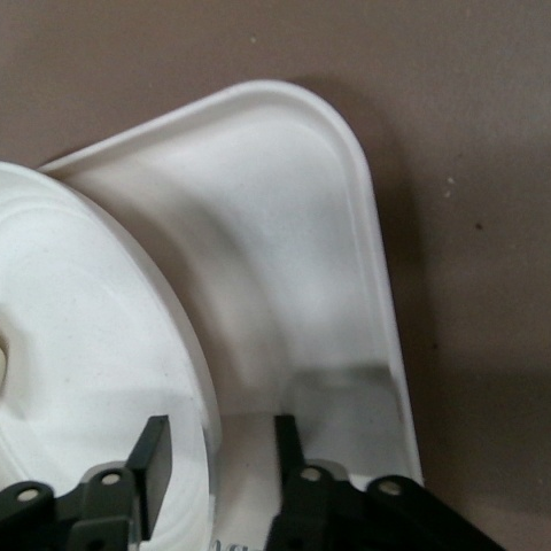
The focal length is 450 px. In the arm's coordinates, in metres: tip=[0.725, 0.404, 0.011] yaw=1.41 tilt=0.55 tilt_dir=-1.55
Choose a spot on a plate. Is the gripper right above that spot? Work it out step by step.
Plate: at (8, 249)
Going straight down, the gripper lands at: (236, 427)
Error right in the picture ≈ -0.123 m
Error up in the picture ≈ 0.062 m
Picture right, in the arm's axes = (cos(yaw), sin(yaw)) = (cos(1.41), sin(1.41)) = (0.160, 0.987)
Picture up, in the arm's axes = (-sin(yaw), cos(yaw)) = (-0.987, 0.160)
Move = error right × picture right + error up × picture up = -0.123 × (0.160, 0.987) + 0.062 × (-0.987, 0.160) = (-0.081, -0.111) m
Goal = tip + move = (0.725, 0.404) + (-0.081, -0.111) = (0.644, 0.293) m
Distance to move = √((-0.081)² + (-0.111)²) = 0.137 m
Lined up (within 0.02 m)? 0.137 ≥ 0.02, so no
